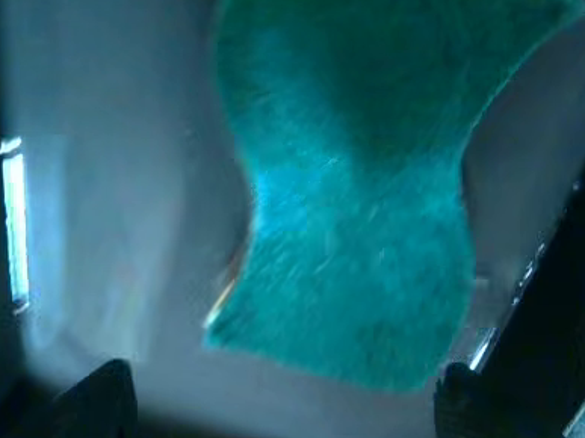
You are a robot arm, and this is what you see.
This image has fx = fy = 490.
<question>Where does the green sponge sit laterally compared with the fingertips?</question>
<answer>Right: 2 centimetres.</answer>
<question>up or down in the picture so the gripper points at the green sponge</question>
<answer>Up.</answer>
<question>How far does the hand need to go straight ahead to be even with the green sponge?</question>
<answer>3 centimetres.</answer>
